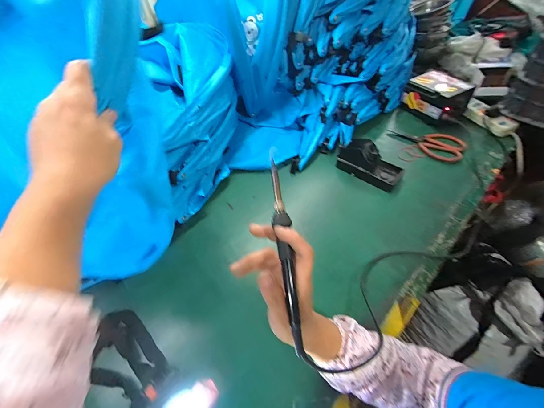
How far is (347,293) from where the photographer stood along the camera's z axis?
1.534 feet

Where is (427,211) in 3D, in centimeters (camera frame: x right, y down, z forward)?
(34.8, 1.7, 55.8)

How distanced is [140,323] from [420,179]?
2.272 ft

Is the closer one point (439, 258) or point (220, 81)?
point (439, 258)

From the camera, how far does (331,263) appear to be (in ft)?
1.625

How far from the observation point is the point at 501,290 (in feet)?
2.267

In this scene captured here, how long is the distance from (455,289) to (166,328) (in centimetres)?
83.6

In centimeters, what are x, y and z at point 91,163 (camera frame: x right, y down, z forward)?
(-15.8, -3.6, 21.8)

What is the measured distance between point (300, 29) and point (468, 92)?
1.470 ft

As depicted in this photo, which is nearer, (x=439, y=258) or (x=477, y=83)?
(x=439, y=258)

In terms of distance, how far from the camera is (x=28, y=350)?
0.464 feet

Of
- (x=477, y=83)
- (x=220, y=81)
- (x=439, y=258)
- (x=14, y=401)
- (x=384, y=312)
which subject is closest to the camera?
(x=14, y=401)

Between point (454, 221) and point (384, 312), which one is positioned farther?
point (454, 221)

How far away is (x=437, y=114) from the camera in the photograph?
26.07 inches

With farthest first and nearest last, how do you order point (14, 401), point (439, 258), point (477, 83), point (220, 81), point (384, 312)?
point (477, 83)
point (220, 81)
point (439, 258)
point (384, 312)
point (14, 401)

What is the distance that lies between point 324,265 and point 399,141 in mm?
442

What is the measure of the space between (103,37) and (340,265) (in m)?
0.486

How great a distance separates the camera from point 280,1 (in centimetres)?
53.3

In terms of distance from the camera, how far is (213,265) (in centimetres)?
53.0

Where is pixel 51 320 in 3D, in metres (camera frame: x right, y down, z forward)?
(-0.137, 0.072, 0.155)

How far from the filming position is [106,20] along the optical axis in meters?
0.255

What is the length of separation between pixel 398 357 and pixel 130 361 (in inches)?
16.31

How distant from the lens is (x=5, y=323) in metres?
0.140
